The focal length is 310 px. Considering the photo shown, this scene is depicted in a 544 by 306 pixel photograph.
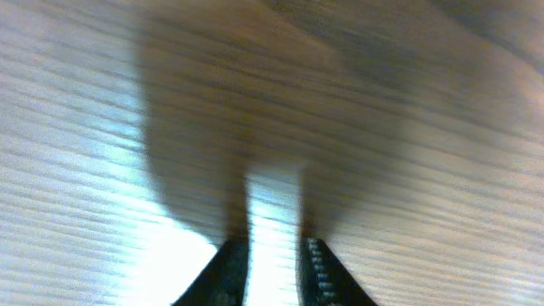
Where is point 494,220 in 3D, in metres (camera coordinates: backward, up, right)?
(-0.098, -0.022, 0.073)

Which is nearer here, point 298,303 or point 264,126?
point 264,126

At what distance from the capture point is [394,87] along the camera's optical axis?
0.08 metres

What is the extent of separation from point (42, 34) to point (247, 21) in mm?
45

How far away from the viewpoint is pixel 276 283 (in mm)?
102

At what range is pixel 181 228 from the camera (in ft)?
0.29

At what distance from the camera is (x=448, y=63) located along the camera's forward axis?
7.5 centimetres

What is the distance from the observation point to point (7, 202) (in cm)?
8.2

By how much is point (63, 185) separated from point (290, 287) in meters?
0.07

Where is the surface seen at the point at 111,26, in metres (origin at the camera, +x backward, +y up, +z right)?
(-0.066, 0.028, -0.035)

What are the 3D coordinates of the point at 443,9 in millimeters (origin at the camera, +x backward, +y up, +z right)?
(-70, 34, 40)

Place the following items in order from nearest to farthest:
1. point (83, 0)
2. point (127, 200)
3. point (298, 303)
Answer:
point (83, 0) → point (127, 200) → point (298, 303)

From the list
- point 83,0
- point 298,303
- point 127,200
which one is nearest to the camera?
point 83,0

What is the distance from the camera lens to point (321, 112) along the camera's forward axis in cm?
7.8

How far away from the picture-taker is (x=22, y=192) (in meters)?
0.08

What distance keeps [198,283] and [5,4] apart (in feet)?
0.23

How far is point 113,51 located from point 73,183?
1.48 inches

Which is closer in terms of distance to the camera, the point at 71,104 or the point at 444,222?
the point at 71,104

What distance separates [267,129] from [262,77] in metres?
0.01

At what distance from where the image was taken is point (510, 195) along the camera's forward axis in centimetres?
9.5

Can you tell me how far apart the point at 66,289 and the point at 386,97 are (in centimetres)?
11.2

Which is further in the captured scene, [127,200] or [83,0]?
[127,200]

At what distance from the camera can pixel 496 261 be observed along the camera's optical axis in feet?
0.35
